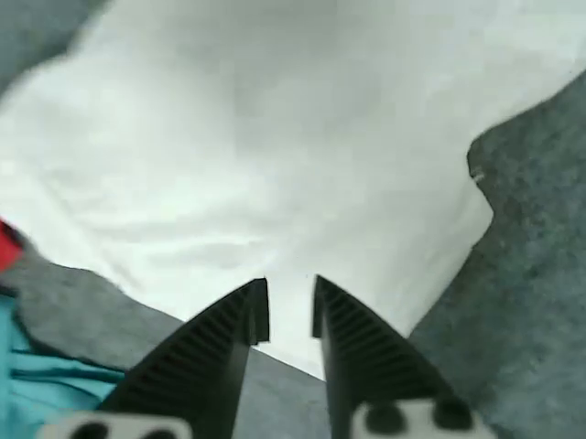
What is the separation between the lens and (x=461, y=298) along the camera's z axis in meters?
0.212

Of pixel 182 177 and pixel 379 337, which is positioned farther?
pixel 182 177

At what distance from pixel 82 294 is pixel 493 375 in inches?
8.84

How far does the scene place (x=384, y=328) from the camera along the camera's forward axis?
0.105 metres

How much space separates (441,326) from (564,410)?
0.099 meters

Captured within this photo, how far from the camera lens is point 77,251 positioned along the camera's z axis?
20.3 centimetres

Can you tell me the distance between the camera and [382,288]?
0.691 feet

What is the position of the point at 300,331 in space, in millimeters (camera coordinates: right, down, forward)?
(5, 59, 220)

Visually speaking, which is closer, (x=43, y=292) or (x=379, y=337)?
(x=379, y=337)

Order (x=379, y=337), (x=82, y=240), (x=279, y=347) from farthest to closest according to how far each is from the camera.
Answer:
(x=279, y=347), (x=82, y=240), (x=379, y=337)

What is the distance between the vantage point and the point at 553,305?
0.213 meters

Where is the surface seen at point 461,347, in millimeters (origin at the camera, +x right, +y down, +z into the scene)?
(91, 68, 223)

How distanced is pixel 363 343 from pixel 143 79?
14.2 centimetres

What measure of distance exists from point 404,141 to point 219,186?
8.6cm

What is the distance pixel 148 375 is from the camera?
0.291 ft

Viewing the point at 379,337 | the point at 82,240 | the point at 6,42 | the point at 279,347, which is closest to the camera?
the point at 379,337

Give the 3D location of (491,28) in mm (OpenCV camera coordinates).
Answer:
(81, -78, 168)

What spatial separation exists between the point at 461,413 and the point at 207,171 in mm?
145

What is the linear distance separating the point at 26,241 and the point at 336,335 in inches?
6.69

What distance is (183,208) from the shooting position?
0.641 feet

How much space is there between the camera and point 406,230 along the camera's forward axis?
19.9 centimetres

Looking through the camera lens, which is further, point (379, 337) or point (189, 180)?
point (189, 180)

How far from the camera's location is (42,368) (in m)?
0.208
